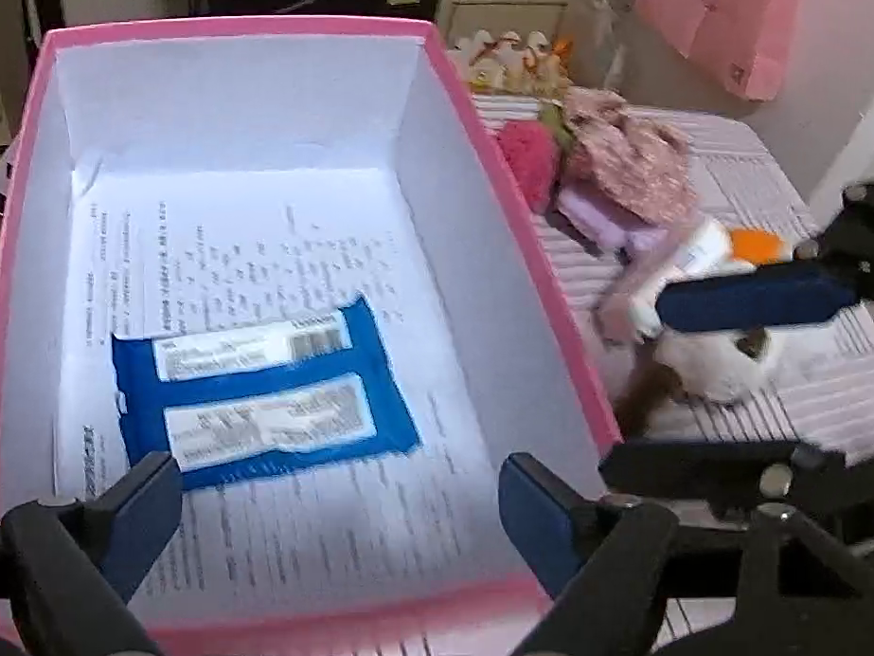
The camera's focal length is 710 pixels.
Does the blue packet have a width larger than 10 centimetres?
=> no
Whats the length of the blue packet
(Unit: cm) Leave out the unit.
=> 12.4
